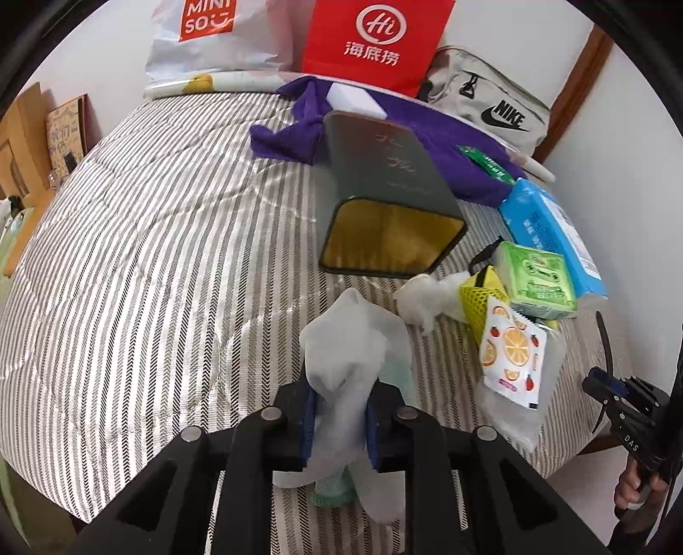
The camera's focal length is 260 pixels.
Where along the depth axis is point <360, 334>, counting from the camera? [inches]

about 4 inches

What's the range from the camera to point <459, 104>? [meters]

about 0.37 meters

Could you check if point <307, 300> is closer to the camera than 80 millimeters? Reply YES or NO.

NO

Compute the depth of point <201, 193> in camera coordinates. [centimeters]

about 18 centimeters

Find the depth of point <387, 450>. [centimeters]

about 7 centimeters

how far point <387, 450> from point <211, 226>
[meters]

about 0.17 meters

